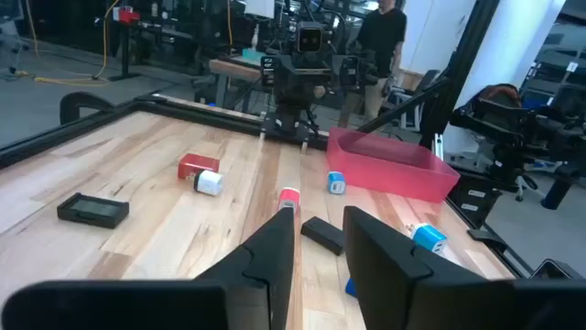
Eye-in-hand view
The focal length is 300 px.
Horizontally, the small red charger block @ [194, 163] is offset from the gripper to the left.
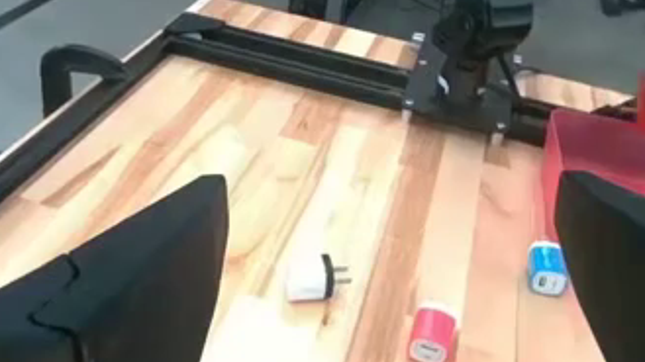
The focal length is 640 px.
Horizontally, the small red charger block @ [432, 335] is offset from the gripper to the right.
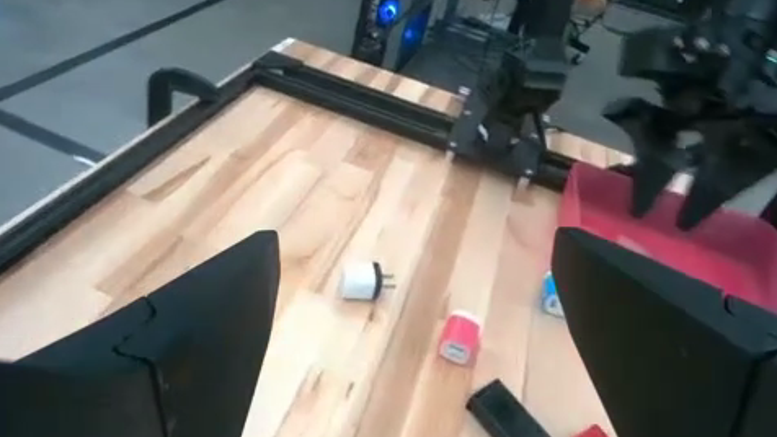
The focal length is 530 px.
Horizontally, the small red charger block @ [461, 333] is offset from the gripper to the right.
